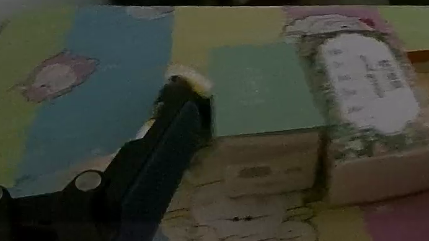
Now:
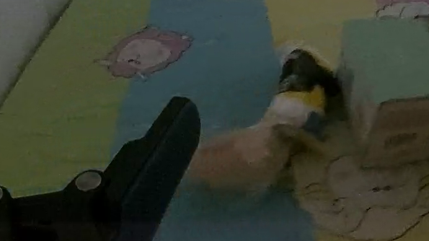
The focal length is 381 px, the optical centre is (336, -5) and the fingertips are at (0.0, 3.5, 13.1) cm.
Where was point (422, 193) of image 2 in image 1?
[285, 226]
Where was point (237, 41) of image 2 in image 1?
[136, 64]
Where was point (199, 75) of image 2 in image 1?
[95, 100]
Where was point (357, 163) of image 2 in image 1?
[224, 191]
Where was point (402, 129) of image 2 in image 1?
[250, 163]
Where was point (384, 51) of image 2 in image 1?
[238, 80]
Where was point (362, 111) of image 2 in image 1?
[218, 142]
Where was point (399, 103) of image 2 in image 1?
[238, 138]
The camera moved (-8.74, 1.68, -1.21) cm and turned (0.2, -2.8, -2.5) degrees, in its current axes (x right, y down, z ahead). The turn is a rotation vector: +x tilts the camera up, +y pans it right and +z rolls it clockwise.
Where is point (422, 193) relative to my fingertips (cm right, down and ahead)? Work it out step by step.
Same point in image 1: (285, 226)
Lens distortion: too large to triangulate
Estimated depth ≈ 22.7 cm
Right of the camera ≈ 5.8 cm
Down from the camera ≈ 13.4 cm
From the fingertips = (right, down, depth) - fingertips = (5.8, 13.4, 22.7) - (0.0, 3.5, 13.1) = (5.8, 9.9, 9.6) cm
Would the fingertips close on that exact spot? no
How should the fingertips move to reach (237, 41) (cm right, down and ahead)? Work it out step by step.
Same point in image 1: (136, 64)
Lens distortion: too large to triangulate
Estimated depth ≈ 35.4 cm
Right of the camera ≈ -9.5 cm
Down from the camera ≈ 4.4 cm
From the fingertips = (right, down, depth) - fingertips = (-9.5, 4.4, 35.4) - (0.0, 3.5, 13.1) = (-9.5, 0.9, 22.3) cm
Would the fingertips close on that exact spot? no
